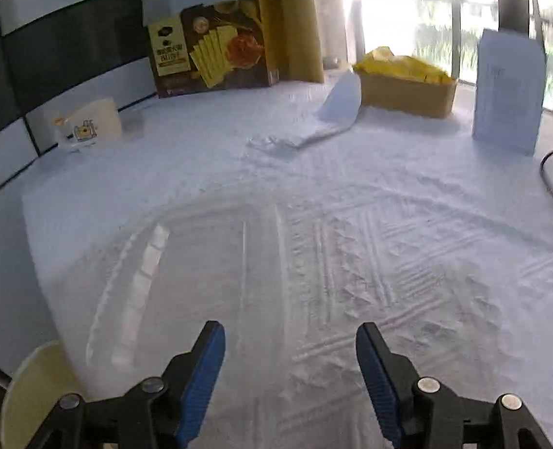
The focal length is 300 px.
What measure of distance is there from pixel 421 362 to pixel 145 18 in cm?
85.8

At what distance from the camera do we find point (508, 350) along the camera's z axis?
0.107 metres

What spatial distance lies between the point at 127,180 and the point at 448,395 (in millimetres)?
364

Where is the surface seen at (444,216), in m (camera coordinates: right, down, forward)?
(0.125, -0.008, 0.197)

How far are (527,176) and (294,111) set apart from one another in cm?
33.5

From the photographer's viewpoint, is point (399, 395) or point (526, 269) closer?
point (399, 395)

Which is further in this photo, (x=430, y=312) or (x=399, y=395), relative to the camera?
(x=430, y=312)

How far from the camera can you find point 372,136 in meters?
0.328

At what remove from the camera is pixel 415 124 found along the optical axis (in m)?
0.354

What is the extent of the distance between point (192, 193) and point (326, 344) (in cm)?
19.3

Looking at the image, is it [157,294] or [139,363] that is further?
[157,294]

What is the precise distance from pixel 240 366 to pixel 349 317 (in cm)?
6.1

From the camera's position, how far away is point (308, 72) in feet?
2.073

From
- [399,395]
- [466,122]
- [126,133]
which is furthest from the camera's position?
[126,133]

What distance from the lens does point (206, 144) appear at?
1.213 ft

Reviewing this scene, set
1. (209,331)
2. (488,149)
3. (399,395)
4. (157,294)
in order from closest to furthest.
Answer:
(399,395)
(209,331)
(157,294)
(488,149)

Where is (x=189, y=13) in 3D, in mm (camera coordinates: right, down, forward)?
(-200, -483, 531)

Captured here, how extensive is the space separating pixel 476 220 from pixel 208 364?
0.673 ft

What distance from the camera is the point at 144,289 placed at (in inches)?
7.17

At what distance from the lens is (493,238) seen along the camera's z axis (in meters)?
0.170

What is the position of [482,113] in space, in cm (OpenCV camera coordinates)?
(25.6, -14.7, 28.9)

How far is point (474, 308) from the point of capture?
13.2cm

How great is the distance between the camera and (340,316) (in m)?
0.147
